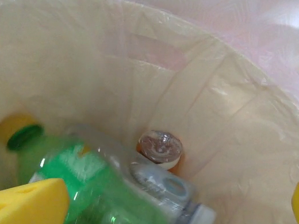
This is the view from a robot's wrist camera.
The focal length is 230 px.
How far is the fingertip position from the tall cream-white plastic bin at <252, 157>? about 147 mm
